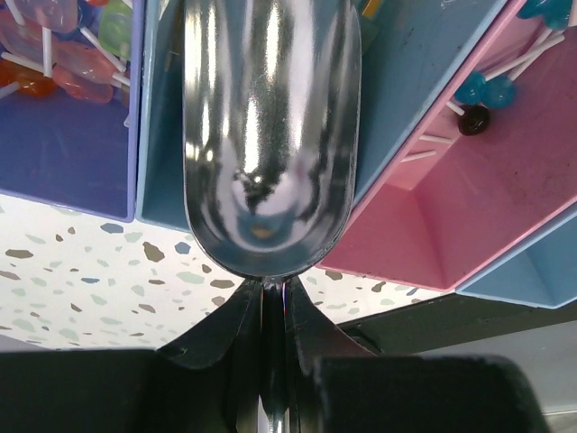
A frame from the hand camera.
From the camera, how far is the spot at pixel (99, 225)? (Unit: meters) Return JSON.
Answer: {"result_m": 0.249}
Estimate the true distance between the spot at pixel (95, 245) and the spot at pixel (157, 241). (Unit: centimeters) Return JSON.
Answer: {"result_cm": 5.1}
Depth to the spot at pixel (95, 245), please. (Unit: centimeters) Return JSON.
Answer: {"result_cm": 26.8}
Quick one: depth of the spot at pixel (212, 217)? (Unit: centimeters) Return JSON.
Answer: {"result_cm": 12.4}
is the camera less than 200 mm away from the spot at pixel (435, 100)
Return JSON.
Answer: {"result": true}
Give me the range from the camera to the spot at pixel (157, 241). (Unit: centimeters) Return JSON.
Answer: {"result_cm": 26.3}
